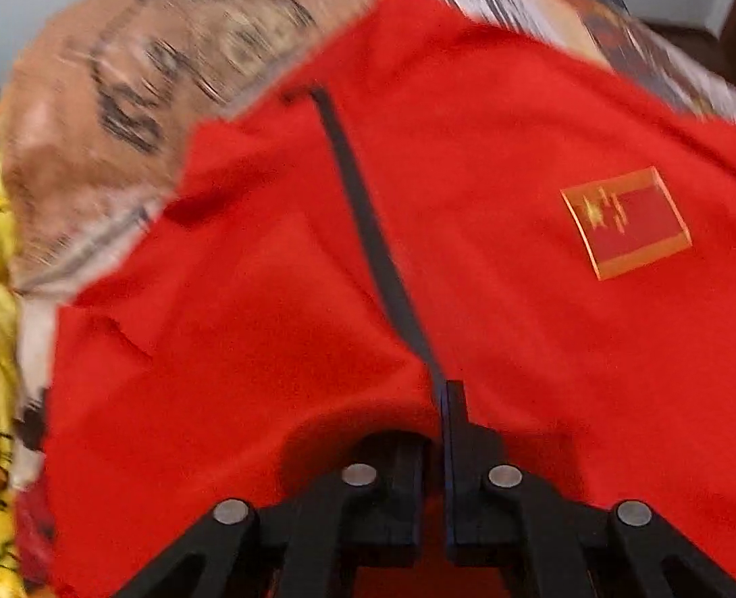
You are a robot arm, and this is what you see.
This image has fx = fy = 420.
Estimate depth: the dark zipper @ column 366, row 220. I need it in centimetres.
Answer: 18.4
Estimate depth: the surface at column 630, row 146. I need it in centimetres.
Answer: 16.5
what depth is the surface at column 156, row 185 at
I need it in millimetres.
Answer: 306
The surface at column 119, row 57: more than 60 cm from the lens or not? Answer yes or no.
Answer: No.
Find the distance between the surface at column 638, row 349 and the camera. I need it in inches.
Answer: 5.0
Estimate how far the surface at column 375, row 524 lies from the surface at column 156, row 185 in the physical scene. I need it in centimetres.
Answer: 32.5
